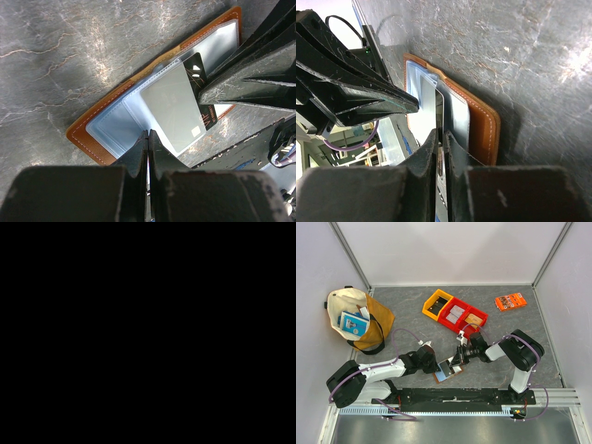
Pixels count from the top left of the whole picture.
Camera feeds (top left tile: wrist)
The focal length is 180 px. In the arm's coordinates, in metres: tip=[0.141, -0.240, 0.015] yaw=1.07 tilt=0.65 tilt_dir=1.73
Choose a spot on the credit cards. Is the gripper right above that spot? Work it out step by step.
Credit cards: pixel (172, 107)
Spot straight below the gripper: (142, 130)
Offset right in the picture: about 0.022 m
Offset up in the picture: about 0.020 m
Picture right, in the arm's axes = (cos(yaw), sin(yaw)) = (cos(1.07), sin(1.07)) = (0.480, 0.877)
Picture up, in the arm's axes = (-sin(yaw), cos(yaw)) = (-0.877, 0.480)
Move = offset right * picture right + offset up * picture up = 0.022 * (0.480, 0.877) + 0.020 * (-0.877, 0.480) = (-0.007, 0.029) m
Target = tip + move = (0.141, -0.240) + (-0.007, 0.029) = (0.134, -0.211) m
Distance to move = sqrt((-0.007)^2 + 0.029^2) = 0.030 m
Lined up (within 0.02 m)? 0.030 >= 0.02, so no
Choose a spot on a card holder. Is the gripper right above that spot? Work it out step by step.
Card holder: pixel (109, 132)
Spot straight below the gripper: (142, 130)
Offset right in the picture: about -0.031 m
Offset up in the picture: about 0.011 m
Picture right, in the arm's axes = (cos(yaw), sin(yaw)) = (cos(1.07), sin(1.07)) = (0.480, 0.877)
Picture up, in the arm's axes = (-sin(yaw), cos(yaw)) = (-0.877, 0.480)
Move = offset right * picture right + offset up * picture up = -0.031 * (0.480, 0.877) + 0.011 * (-0.877, 0.480) = (-0.025, -0.022) m
Target = tip + move = (0.141, -0.240) + (-0.025, -0.022) = (0.116, -0.262) m
Distance to move = sqrt((-0.025)^2 + (-0.022)^2) = 0.033 m
Lined up (within 0.02 m)? 0.033 >= 0.02, so no
